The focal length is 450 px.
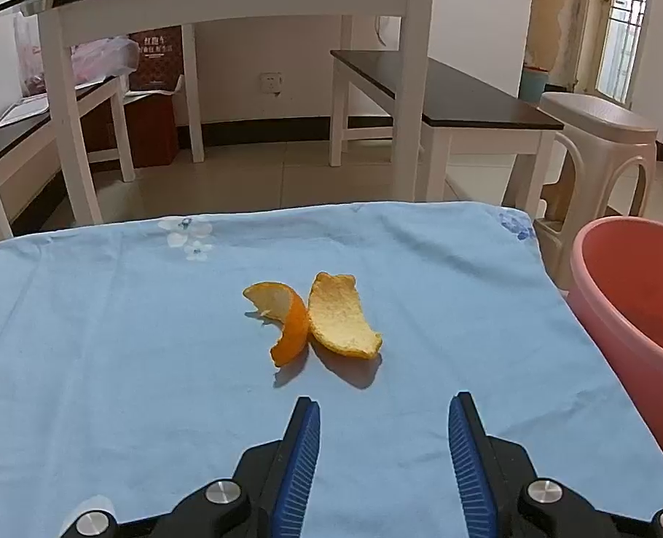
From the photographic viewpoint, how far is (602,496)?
0.18m

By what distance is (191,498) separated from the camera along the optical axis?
75mm

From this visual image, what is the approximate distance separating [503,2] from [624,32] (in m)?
1.52

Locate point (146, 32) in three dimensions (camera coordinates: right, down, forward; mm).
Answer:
(-722, -895, 1432)

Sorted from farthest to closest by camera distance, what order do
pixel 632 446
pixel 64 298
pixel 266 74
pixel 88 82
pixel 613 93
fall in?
pixel 613 93, pixel 266 74, pixel 88 82, pixel 64 298, pixel 632 446

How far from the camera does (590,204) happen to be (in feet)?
3.00

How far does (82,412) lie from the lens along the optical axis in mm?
234

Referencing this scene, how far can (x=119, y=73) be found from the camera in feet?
4.41

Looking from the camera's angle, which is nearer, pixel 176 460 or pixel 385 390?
pixel 176 460

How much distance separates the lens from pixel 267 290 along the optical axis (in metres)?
0.29

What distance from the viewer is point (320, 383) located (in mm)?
258

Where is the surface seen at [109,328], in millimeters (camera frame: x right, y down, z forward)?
(-159, 40, 291)

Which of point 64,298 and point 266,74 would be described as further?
point 266,74

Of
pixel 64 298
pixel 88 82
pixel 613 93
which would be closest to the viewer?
pixel 64 298

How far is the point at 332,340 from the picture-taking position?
0.885ft

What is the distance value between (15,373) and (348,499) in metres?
0.24

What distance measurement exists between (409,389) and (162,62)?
5.492ft

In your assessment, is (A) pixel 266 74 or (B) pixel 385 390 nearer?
(B) pixel 385 390

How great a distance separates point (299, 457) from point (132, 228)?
33.5 cm

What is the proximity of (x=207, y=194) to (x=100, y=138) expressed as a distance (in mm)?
594

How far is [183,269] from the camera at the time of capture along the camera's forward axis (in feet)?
1.12

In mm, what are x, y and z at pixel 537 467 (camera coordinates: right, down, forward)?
(106, 104, 201)

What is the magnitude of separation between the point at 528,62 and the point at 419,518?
3348 mm
